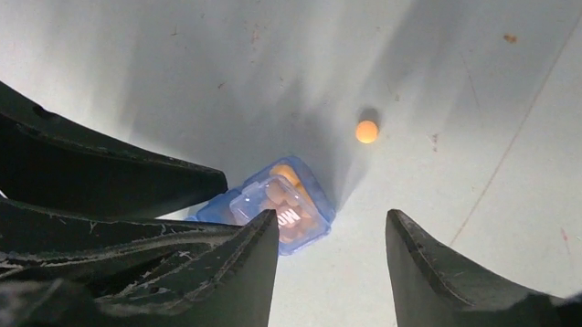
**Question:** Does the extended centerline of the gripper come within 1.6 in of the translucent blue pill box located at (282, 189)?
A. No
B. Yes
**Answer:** B. Yes

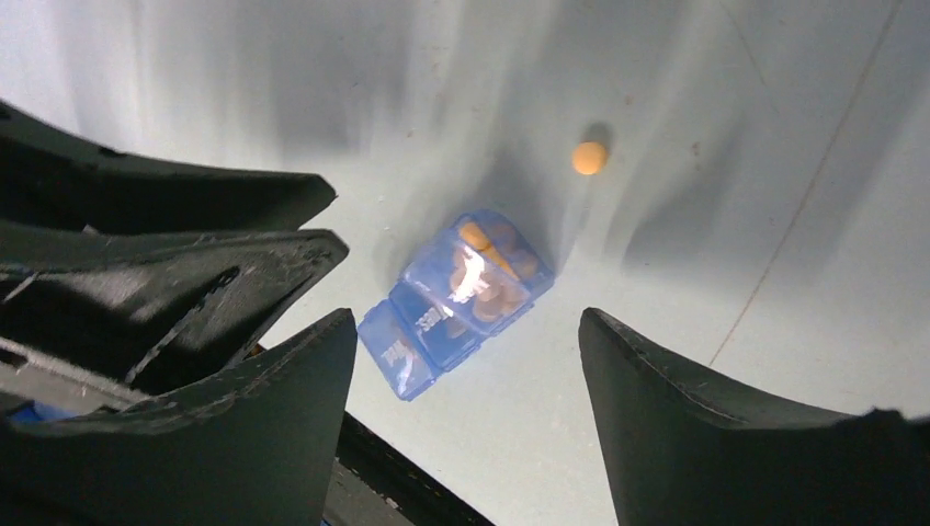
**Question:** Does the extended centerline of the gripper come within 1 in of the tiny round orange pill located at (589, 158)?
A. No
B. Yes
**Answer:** A. No

